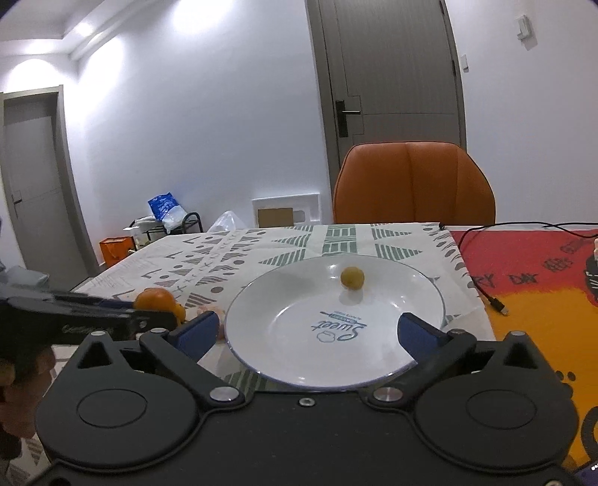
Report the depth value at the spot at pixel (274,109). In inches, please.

63.1 inches

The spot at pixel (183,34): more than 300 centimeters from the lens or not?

No

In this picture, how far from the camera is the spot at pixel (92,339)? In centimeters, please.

6.8 centimeters

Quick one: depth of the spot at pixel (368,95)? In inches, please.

57.6 inches

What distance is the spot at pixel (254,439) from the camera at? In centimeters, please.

4.3 centimeters

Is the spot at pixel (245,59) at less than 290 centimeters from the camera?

Yes

